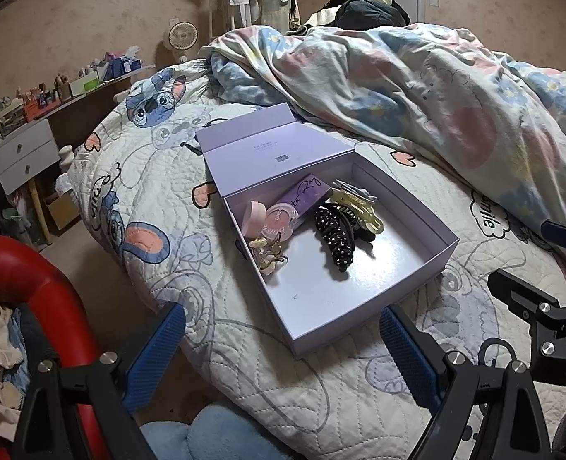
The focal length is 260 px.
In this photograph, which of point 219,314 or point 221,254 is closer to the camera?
point 219,314

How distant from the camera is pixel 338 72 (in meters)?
0.532

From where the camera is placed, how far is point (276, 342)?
247 mm

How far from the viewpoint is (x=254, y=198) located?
364mm

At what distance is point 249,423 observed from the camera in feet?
0.672

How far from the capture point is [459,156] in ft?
1.279

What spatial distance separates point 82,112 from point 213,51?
3.615 feet

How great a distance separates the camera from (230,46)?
2.268 feet

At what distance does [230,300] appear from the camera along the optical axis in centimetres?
27.9

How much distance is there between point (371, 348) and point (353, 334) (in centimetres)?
2.6

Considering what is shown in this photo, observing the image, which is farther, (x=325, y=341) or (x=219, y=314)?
(x=219, y=314)

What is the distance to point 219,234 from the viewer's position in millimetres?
357

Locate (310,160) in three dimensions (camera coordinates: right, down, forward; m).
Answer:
(0.041, -0.105, 0.373)

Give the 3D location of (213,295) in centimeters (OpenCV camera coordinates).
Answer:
(-8.1, 7.7, 28.5)

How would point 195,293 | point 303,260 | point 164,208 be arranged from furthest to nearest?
point 164,208
point 303,260
point 195,293

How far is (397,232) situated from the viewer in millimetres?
331

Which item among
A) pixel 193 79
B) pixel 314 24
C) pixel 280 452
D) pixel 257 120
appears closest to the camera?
pixel 280 452

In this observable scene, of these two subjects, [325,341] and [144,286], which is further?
[144,286]

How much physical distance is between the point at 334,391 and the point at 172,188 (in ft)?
1.352

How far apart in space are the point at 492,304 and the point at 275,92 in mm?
705

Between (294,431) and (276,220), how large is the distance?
0.258 metres

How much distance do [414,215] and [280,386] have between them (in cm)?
26.8

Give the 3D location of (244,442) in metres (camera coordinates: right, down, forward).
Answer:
(-0.038, 0.213, 0.187)
